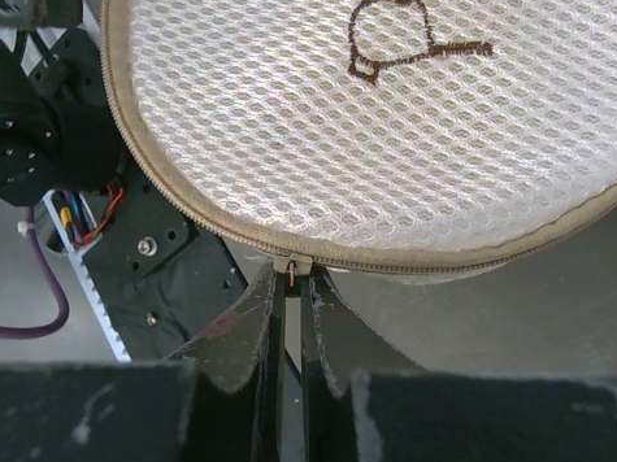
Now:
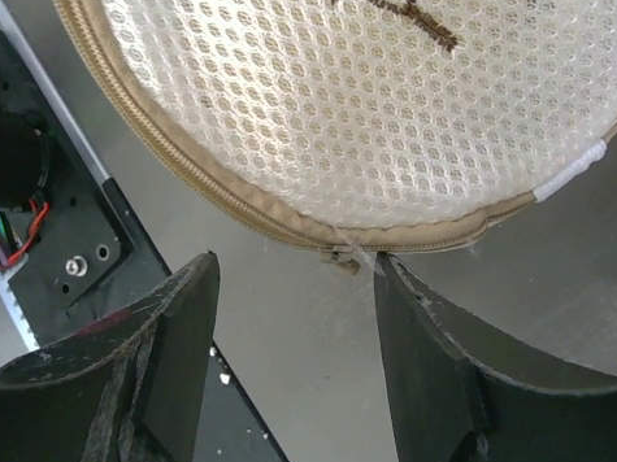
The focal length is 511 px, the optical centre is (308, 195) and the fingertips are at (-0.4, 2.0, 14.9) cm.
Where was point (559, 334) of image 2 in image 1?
[584, 329]
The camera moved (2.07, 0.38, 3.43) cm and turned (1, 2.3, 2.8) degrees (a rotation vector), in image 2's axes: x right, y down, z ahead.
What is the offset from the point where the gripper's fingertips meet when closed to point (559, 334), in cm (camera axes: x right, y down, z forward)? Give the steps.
In image 1: (584, 329)
Lens distortion: small
Without the rotation = (584, 329) rotated by (-1, -2.3, -2.8) degrees = (565, 323)
Parallax in y = 323 − 334 = -11 px
Pixels from centre = 323 − 195 = 128 px
Depth = (focal length × move down − pixels from centre × move ahead) ÷ parallax = (511 × 0.38 − 128 × 3.43) ÷ (-11) = (194.18 − 439.04) ÷ (-11) = -244.86 ÷ (-11) = 22.3 cm
Right of the camera = (x − centre x) × depth ÷ focal length = (559 − 308) × 22.3 ÷ 511 = 11.0 cm
Down from the camera = (y − centre y) × depth ÷ focal length = (334 − 195) × 22.3 ÷ 511 = 6.1 cm
Offset = (right, down, depth) − fingertips = (11.0, 6.1, 22.3) − (-0.4, 2.0, 14.9) = (11.4, 4.1, 7.4) cm
Would closing now pinch that exact spot? no
